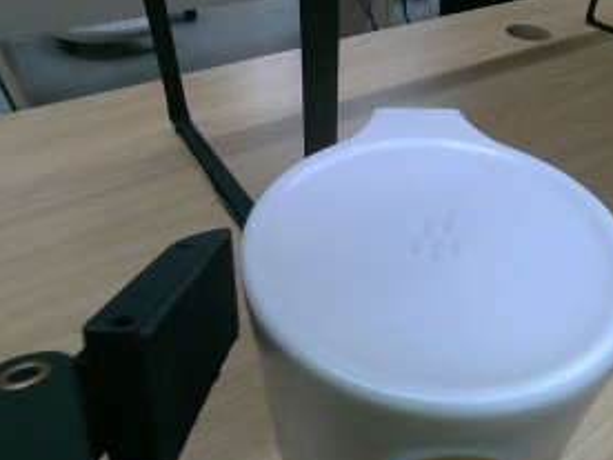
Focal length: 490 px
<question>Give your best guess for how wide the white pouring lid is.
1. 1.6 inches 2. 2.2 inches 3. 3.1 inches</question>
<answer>2. 2.2 inches</answer>
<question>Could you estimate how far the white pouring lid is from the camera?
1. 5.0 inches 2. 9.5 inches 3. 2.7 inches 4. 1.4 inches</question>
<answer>3. 2.7 inches</answer>
